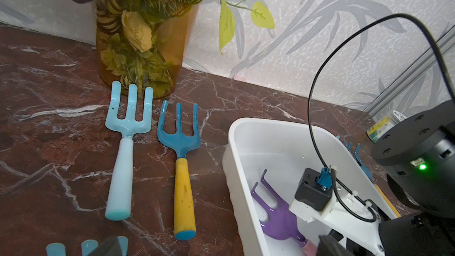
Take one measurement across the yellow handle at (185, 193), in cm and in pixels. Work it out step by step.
Physical size ≈ 10.1 cm
Edge pixels: (185, 158), (185, 240)
Size in pixels = 240 - 158 = 82 px
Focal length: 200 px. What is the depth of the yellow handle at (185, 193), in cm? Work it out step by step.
Depth = focal length · physical size / size in pixels = 200 · 10.1 / 82 = 24.6 cm
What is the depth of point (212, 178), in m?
0.308
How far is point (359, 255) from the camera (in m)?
0.201
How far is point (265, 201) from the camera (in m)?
0.314
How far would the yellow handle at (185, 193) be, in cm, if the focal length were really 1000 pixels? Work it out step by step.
Depth = focal length · physical size / size in pixels = 1000 · 10.1 / 82 = 123.2 cm
